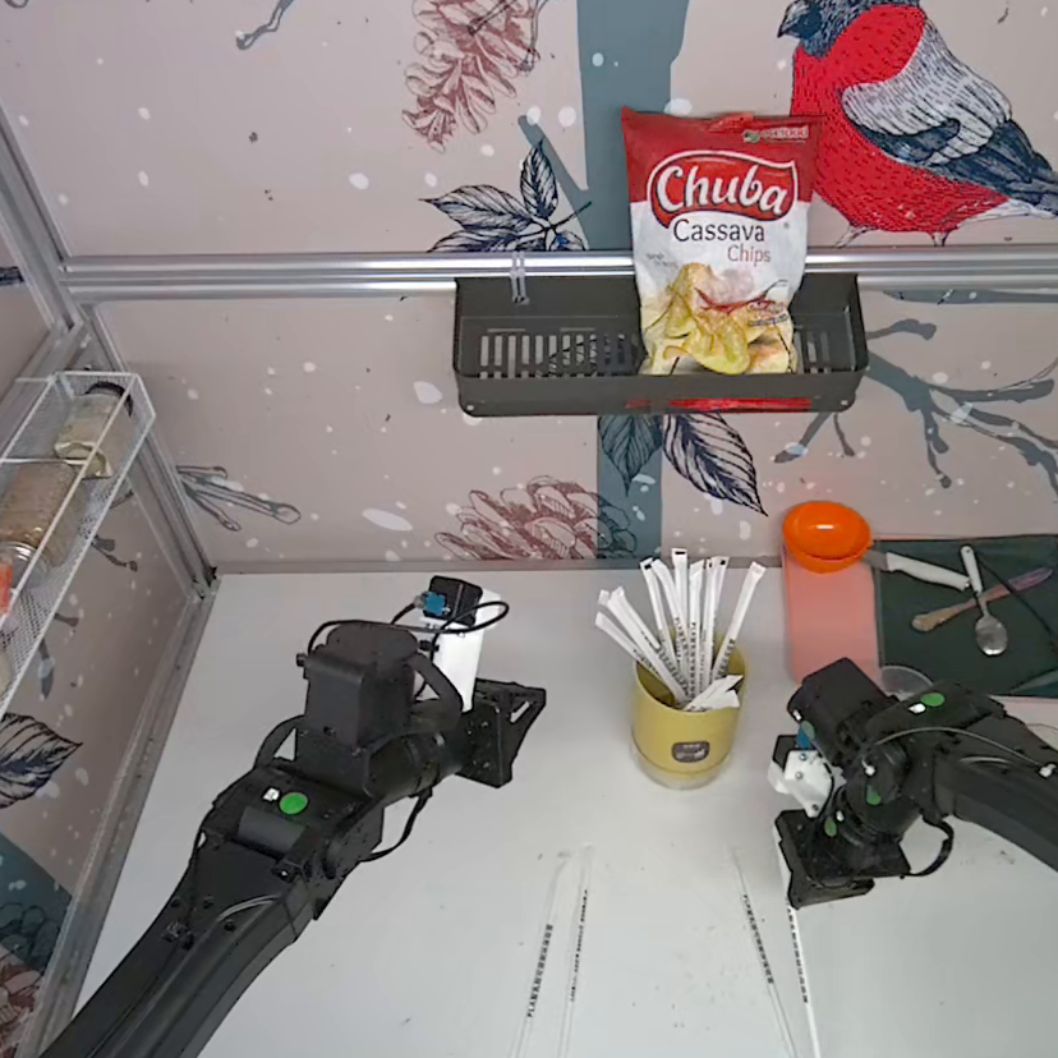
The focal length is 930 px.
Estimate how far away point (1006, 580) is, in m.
1.203
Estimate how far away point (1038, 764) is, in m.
0.558
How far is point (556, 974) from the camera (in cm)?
88.7
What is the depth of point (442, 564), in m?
1.276
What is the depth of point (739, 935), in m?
0.909
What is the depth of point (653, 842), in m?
0.971
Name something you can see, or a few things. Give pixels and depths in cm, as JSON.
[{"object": "orange bowl", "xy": [818, 536], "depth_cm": 120.4}, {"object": "white handle knife", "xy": [893, 560], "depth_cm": 121.8}, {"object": "metal spoon", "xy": [992, 636], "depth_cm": 114.6}, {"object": "wooden spoon", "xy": [923, 624], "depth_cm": 115.9}, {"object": "green mat", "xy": [1027, 622], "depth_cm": 115.4}, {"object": "yellow straw cup", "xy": [679, 748], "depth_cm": 94.0}]
